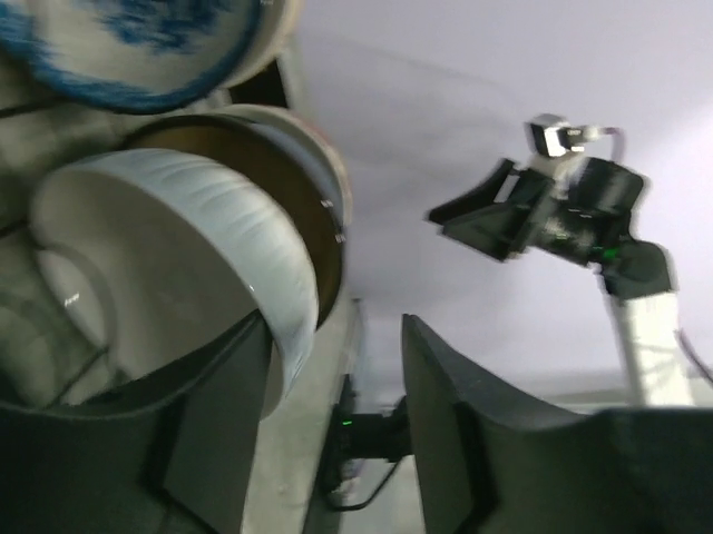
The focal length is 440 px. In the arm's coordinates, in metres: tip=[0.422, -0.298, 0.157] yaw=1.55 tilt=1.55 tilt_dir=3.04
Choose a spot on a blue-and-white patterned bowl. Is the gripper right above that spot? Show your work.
Blue-and-white patterned bowl: pixel (129, 56)
Where the gripper would land: (293, 326)
Error right in the picture ≈ -0.050 m
Error up in the picture ≈ 0.126 m
Picture right, in the arm's axes = (cos(yaw), sin(yaw)) = (cos(1.55), sin(1.55)) = (0.021, 1.000)
Picture up, in the arm's axes = (-sin(yaw), cos(yaw)) = (-1.000, 0.021)
Move = error right · picture right + error up · picture up = -0.050 · (0.021, 1.000) + 0.126 · (-1.000, 0.021) = (-0.127, -0.047) m
Target = tip + move = (0.422, -0.298) + (-0.127, -0.047) = (0.295, -0.345) m
Distance to move = √((-0.127)² + (-0.047)²) = 0.135 m
Lined up (within 0.02 m)? 0.135 ≥ 0.02, so no
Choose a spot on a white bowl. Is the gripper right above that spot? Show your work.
White bowl: pixel (332, 160)
Where the gripper would land: (293, 326)
Error right in the picture ≈ 0.029 m
Error up in the picture ≈ 0.118 m
Picture right, in the arm's axes = (cos(yaw), sin(yaw)) = (cos(1.55), sin(1.55)) = (0.021, 1.000)
Picture up, in the arm's axes = (-sin(yaw), cos(yaw)) = (-1.000, 0.021)
Move = error right · picture right + error up · picture up = 0.029 · (0.021, 1.000) + 0.118 · (-1.000, 0.021) = (-0.117, 0.031) m
Target = tip + move = (0.422, -0.298) + (-0.117, 0.031) = (0.305, -0.267) m
Distance to move = √((-0.117)² + 0.031²) = 0.121 m
Lined up (within 0.02 m)? 0.121 ≥ 0.02, so no
